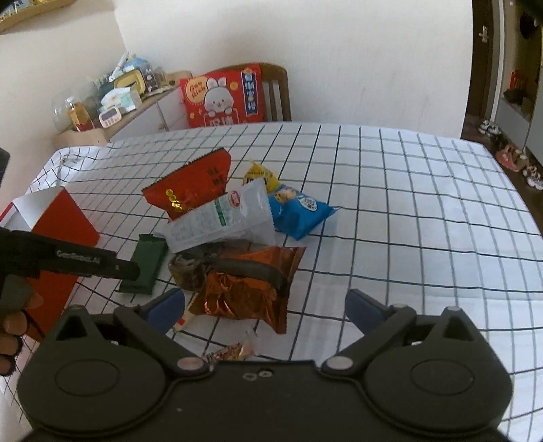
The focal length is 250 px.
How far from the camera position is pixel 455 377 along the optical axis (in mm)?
41

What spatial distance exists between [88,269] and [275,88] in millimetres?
1010

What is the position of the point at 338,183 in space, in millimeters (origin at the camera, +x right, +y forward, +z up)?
(99, 329, 66)

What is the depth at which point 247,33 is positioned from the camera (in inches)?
32.06

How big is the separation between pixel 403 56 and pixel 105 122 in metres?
1.149

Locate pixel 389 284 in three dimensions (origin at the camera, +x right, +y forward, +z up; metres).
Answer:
(0.120, 0.220, -0.051)

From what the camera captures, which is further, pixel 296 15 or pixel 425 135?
pixel 296 15

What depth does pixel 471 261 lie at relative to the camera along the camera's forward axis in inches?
8.26

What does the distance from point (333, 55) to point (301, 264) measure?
95.6 centimetres

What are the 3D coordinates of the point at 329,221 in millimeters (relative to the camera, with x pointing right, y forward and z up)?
(74, 287, 11)

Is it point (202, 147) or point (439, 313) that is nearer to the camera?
point (439, 313)

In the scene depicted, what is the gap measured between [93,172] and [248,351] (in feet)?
2.004

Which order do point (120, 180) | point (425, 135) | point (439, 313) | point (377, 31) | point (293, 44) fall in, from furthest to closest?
point (293, 44)
point (377, 31)
point (120, 180)
point (425, 135)
point (439, 313)

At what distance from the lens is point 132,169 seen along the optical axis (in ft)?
1.579

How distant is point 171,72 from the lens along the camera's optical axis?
1.007 m

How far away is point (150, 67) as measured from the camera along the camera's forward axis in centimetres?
92.1

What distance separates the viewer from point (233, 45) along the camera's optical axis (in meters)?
0.864

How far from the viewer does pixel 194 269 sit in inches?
9.46

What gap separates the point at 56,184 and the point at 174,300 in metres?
0.724

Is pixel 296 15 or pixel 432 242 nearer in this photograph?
pixel 432 242

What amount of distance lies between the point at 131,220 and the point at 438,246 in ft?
1.396

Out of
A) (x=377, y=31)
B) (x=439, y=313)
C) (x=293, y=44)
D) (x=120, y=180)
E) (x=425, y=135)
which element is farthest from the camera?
(x=293, y=44)

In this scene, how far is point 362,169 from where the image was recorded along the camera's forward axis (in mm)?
341
